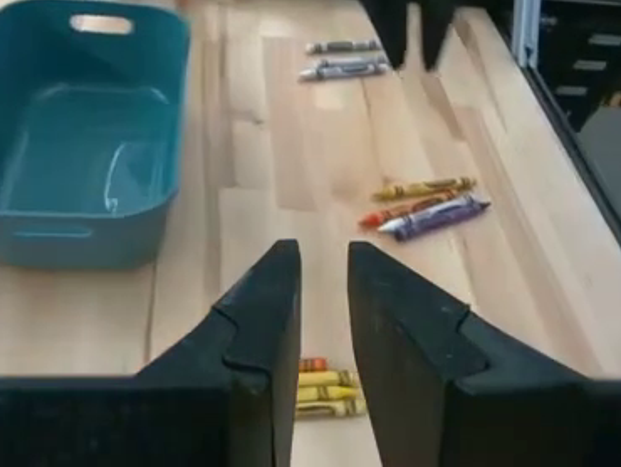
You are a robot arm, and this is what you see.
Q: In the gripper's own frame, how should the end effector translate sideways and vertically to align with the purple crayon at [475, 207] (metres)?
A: Right by 0.148 m, down by 0.121 m
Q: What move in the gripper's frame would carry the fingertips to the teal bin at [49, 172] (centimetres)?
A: Left by 17.9 cm, down by 8.3 cm, forward by 27.8 cm
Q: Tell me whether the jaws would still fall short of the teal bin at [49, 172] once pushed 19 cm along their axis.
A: Yes
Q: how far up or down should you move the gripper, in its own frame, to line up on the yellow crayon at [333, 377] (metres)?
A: Down by 0.173 m
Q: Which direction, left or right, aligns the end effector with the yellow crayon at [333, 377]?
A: Right
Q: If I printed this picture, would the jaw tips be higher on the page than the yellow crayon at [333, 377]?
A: Yes
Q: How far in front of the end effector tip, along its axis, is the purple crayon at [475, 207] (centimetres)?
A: ~30.1 cm
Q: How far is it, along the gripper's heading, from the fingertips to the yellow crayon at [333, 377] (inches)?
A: ~6.6 in
